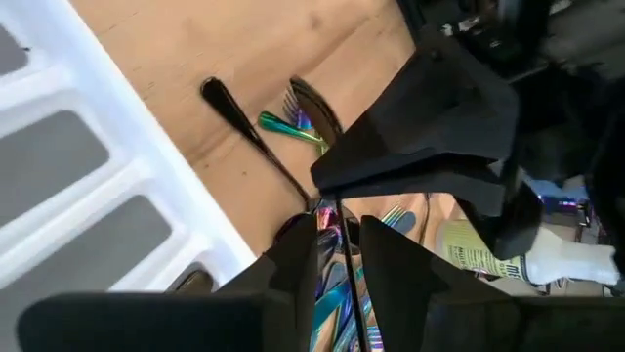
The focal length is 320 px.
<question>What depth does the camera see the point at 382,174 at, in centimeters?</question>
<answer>roughly 14.0cm</answer>
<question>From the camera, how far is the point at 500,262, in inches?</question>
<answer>roughly 15.1in</answer>
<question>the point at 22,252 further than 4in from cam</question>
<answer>yes</answer>
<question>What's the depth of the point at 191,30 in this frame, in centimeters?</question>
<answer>roughly 21.9cm</answer>
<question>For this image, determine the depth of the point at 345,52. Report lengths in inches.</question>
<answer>roughly 12.8in</answer>
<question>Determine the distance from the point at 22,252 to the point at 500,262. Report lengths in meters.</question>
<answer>roughly 0.441m</answer>
